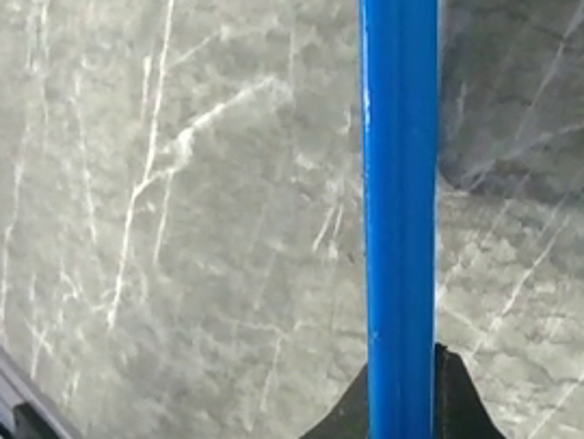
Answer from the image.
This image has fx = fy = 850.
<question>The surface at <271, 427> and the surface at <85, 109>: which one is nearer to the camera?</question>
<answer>The surface at <271, 427>.</answer>
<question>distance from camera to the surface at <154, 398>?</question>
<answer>51.2 centimetres.</answer>
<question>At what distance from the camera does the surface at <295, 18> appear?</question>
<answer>33.2 centimetres.</answer>
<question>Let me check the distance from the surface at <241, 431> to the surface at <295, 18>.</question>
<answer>21.3 centimetres.</answer>
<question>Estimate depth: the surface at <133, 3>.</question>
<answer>42.9 centimetres.</answer>
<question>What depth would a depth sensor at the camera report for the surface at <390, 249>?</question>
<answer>7.9 centimetres.</answer>
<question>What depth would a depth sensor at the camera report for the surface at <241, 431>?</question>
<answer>43.7 centimetres.</answer>
